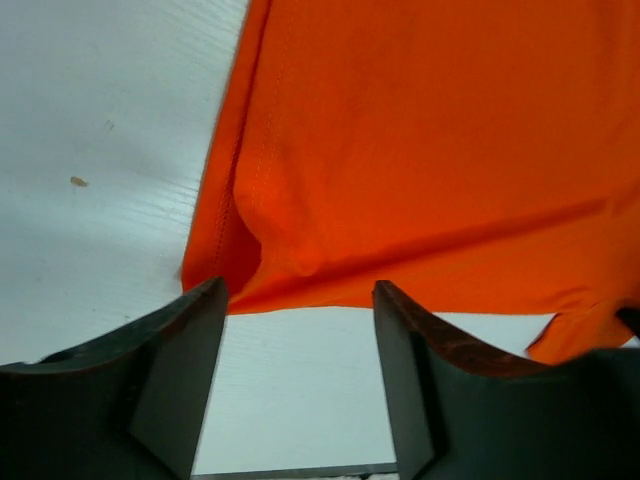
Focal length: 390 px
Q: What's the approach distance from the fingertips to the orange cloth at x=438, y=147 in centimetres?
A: 11.5 centimetres
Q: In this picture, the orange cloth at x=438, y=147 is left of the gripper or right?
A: Right
